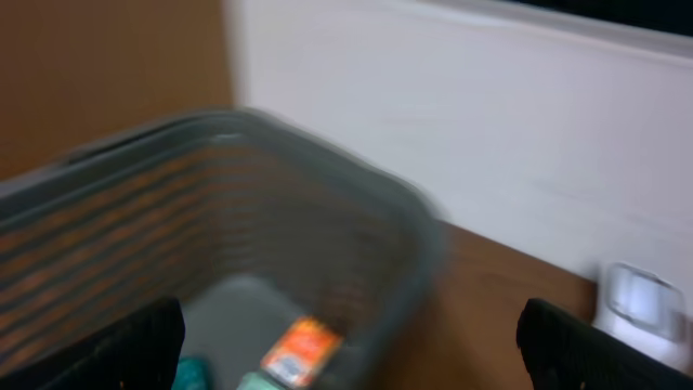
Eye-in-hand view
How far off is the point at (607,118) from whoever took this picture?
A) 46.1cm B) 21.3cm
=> A)
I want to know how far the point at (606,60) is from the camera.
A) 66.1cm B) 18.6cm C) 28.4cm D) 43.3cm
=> D)
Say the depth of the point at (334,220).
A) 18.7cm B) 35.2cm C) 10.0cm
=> B)
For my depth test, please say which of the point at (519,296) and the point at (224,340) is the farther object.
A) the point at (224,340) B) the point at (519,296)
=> B)
